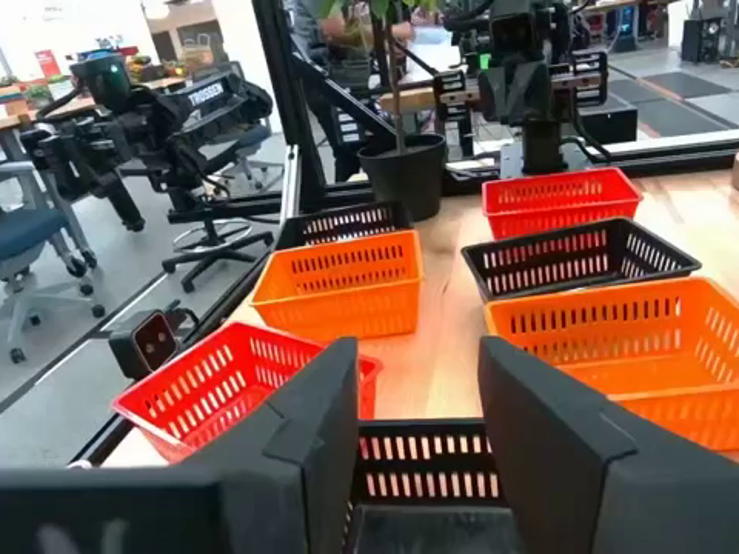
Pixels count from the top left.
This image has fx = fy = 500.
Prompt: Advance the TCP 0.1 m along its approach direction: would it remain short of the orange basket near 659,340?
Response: Yes.

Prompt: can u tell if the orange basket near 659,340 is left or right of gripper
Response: Right, that's it.

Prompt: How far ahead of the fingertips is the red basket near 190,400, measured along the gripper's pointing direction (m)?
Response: Still 0.23 m.

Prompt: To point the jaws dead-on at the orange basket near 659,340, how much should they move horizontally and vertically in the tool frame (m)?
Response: Move the gripper 0.20 m to the right and 0.12 m down.

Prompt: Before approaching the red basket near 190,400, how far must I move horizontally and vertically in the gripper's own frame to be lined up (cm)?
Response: To line the gripper up with the red basket near 190,400 in its own frame, it should move 15 cm to the left and 17 cm down.

